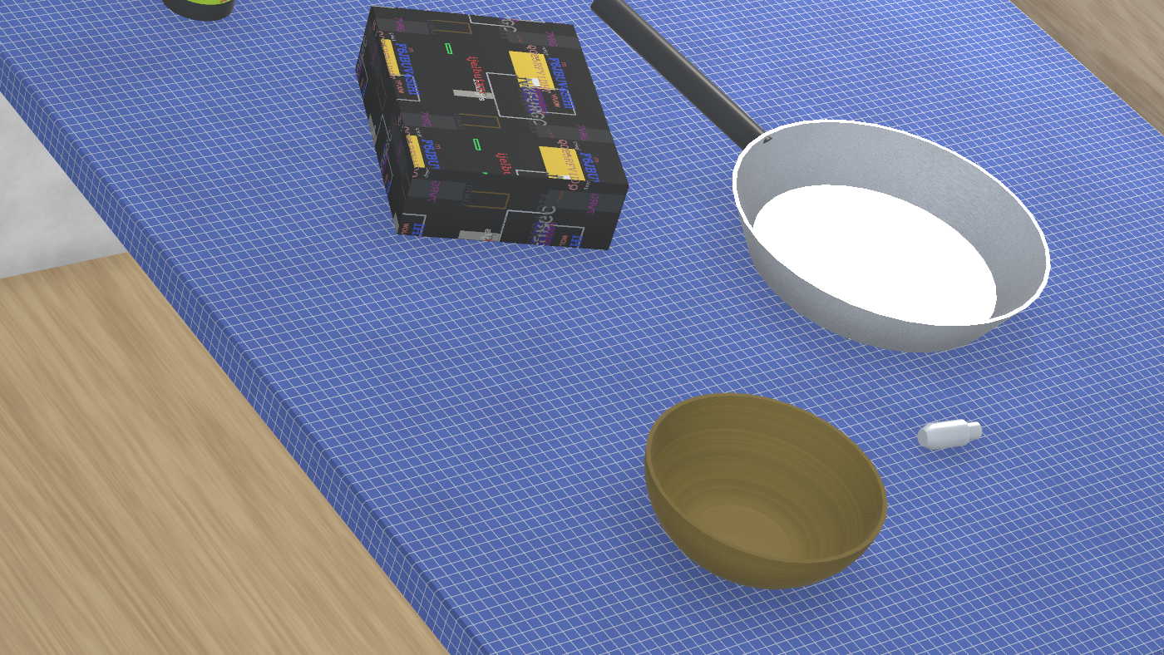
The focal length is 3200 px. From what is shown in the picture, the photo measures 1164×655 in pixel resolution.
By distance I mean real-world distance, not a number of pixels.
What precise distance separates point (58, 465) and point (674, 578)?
3.381 feet

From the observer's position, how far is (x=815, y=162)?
2388mm

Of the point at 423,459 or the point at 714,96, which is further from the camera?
the point at 714,96

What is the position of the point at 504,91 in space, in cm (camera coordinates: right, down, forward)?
(-5.6, -16.8, 228.4)

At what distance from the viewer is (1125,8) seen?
258.9 centimetres

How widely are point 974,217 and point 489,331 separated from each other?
42.9 centimetres

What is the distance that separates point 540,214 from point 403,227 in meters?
0.096

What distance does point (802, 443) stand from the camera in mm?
2087

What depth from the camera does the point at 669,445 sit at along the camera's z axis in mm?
2058

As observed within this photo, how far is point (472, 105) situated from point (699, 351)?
0.241 metres

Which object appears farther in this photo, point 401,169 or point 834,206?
point 834,206

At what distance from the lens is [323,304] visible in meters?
2.139

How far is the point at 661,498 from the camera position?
1.982 metres

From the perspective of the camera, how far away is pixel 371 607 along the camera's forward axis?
112.29 inches

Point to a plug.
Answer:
[949, 434]

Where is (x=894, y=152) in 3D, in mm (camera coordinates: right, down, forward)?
(235, -132, 2403)

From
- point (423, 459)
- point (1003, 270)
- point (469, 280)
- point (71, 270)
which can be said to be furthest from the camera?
point (71, 270)

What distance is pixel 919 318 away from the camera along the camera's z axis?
7.519ft

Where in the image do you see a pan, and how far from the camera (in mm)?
[865,219], 2374 mm
